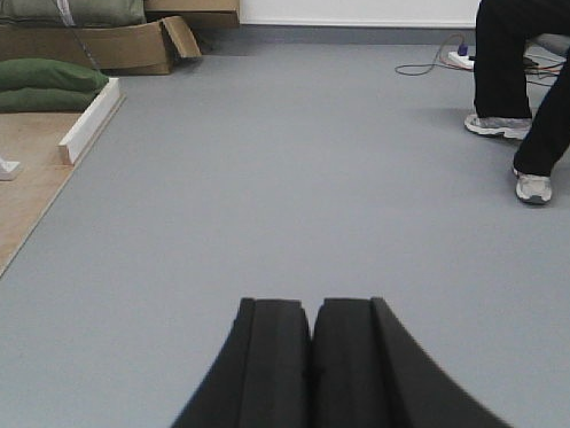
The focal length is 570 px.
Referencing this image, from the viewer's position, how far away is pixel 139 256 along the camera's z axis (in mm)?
1593

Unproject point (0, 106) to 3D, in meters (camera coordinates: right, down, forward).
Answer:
(-1.135, -0.434, 2.330)

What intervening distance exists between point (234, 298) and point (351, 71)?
5.699 ft

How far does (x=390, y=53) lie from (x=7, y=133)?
1.94 meters

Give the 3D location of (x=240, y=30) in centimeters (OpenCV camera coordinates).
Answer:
(-25.4, -104.5, 321.1)

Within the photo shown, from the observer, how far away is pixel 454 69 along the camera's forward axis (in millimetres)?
2871

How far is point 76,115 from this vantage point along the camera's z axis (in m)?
2.34

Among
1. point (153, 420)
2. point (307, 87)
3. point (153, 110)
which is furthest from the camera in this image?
point (307, 87)

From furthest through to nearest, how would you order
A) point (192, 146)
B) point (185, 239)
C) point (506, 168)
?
point (192, 146), point (506, 168), point (185, 239)

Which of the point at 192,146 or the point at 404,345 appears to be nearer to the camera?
the point at 404,345

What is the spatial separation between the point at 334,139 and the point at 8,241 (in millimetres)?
1168

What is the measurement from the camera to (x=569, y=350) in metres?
1.29

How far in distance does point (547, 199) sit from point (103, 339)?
4.478ft

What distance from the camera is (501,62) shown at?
209.6cm

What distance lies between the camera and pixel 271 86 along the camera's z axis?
2662 millimetres

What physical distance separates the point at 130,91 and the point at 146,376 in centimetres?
168.6

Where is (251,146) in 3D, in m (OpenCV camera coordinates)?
(-0.125, -0.257, 2.146)

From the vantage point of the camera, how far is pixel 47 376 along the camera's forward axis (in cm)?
124.8

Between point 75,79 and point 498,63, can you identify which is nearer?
point 498,63

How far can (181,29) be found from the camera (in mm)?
2819

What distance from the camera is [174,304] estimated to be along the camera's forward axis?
143.1 centimetres

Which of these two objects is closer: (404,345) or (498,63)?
(404,345)

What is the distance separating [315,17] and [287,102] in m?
0.90
